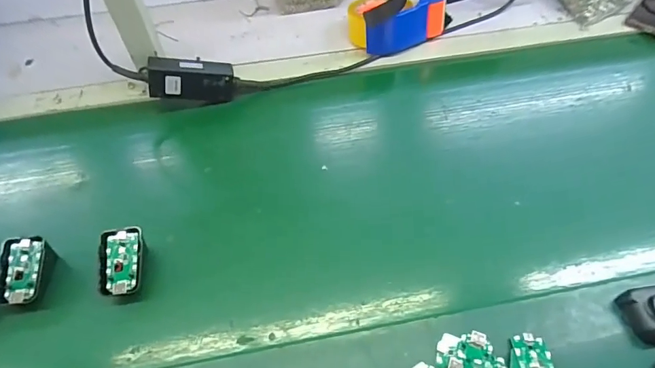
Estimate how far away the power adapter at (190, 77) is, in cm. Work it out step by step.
Opposite edges: (147, 75), (234, 85)
Actual size: about 12.7 cm
Size in pixels = sqrt((234 - 147)^2 + (85 - 75)^2) = 88 px
Focal length: about 410 px
Depth = focal length * actual size / size in pixels = 410 * 12.7 / 88 = 59.2 cm
